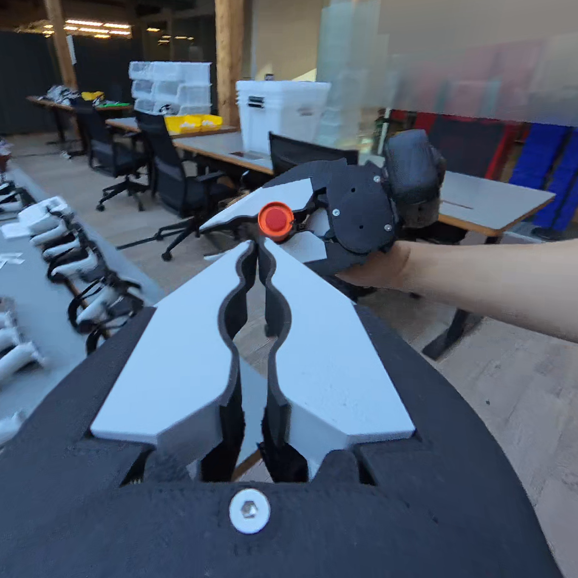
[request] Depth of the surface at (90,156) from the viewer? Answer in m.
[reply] 3.144 meters from the camera.
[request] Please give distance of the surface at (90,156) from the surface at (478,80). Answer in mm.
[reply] Best guess: 3617 millimeters.
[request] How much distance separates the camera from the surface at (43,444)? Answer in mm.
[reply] 61 millimeters from the camera.
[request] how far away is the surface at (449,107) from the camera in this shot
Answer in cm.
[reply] Around 326.1 centimeters.
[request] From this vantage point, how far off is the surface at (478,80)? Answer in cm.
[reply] It's 302.4 centimeters away.
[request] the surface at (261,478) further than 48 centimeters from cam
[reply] Yes.
